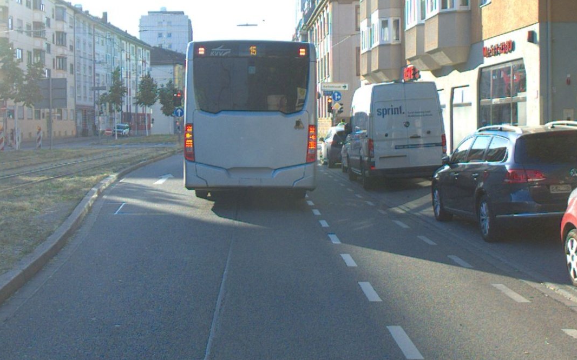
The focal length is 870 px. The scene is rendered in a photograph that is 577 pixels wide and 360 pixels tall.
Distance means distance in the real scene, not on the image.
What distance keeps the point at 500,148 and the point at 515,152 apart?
160 cm

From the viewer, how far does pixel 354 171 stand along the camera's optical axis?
25.6 m

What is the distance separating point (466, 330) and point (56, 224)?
7858mm

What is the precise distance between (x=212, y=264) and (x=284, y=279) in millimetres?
1246

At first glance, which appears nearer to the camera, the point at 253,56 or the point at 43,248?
the point at 43,248

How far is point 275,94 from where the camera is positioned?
1609cm

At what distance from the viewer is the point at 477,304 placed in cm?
791

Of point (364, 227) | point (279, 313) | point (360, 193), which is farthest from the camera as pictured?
point (360, 193)

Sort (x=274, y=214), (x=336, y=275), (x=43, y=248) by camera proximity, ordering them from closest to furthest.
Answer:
(x=336, y=275) < (x=43, y=248) < (x=274, y=214)

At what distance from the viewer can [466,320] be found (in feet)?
23.7

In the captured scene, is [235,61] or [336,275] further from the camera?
[235,61]

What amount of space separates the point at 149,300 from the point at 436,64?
27.7 metres

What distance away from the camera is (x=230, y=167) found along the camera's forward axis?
52.8 feet

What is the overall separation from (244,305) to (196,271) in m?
1.93

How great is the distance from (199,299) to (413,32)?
28049 millimetres

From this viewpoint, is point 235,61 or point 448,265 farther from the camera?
point 235,61

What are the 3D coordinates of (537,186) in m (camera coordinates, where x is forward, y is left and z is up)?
(11.11, -3.10, -0.07)

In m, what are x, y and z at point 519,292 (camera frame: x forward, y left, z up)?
(8.57, -2.22, -1.02)

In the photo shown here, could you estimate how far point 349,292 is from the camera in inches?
333

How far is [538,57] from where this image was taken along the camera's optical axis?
78.1ft

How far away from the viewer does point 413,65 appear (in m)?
36.0

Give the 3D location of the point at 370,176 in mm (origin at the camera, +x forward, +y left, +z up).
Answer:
(21924, -2032, 89)

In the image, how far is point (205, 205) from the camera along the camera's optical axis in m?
17.4
